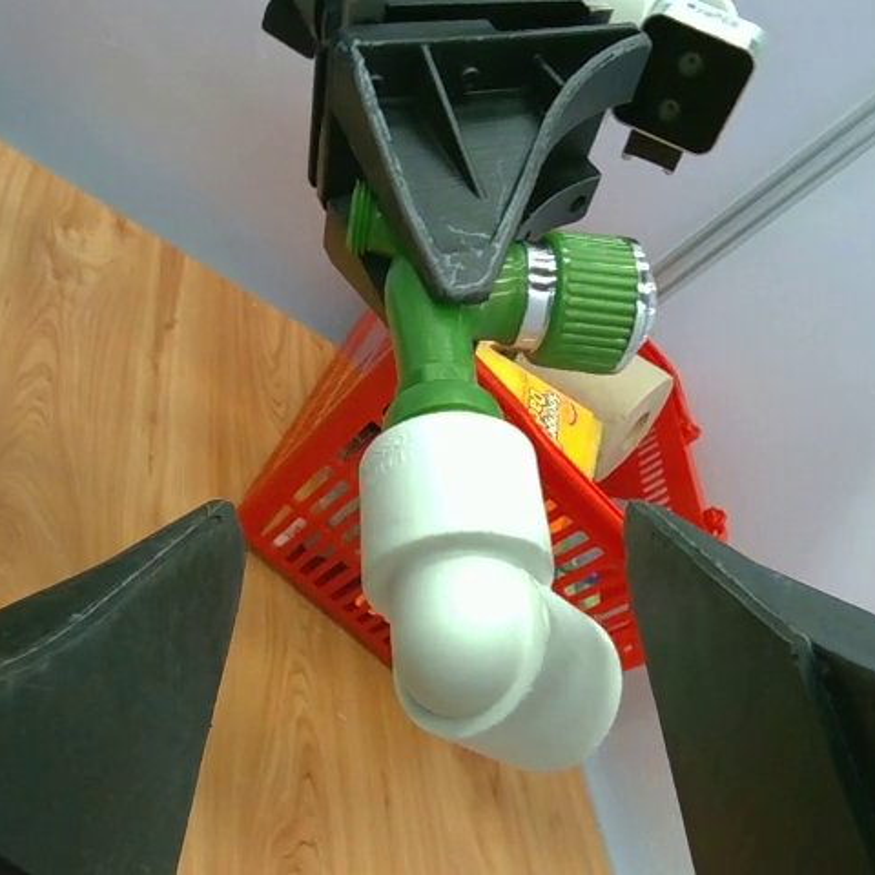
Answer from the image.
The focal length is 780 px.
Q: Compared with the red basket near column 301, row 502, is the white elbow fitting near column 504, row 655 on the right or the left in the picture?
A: Right.
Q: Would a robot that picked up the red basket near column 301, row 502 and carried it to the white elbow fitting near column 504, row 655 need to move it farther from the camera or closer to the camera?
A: Closer.
